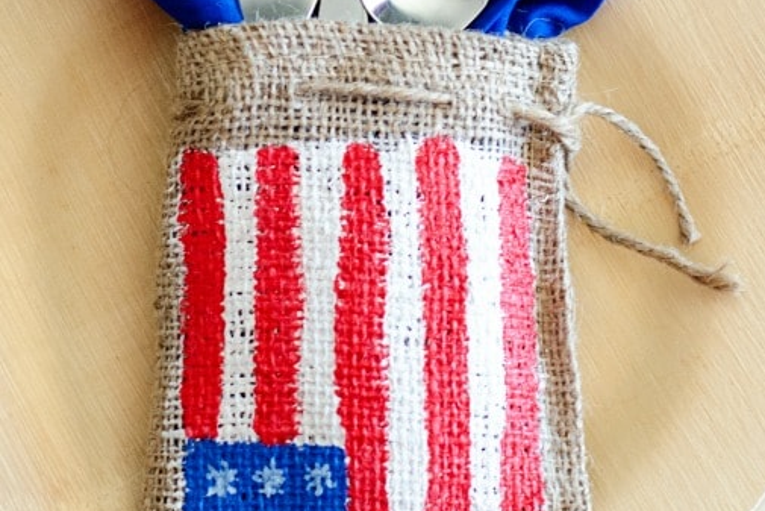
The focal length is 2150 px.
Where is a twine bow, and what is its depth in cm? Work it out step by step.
Location: (665, 172)
Edges: (532, 105), (726, 290)
Size in the image = √((726 − 532)² + (290 − 105)²) = 268 px
Physical size ≈ 7.4 cm
Distance from the camera = focal length × physical size / size in the image = 2150 × 7.4 / 268 = 59.4 cm
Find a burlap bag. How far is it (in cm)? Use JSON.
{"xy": [368, 379], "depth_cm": 56.3}
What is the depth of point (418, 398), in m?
0.56
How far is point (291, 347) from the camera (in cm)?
56.4
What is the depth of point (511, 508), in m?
0.57
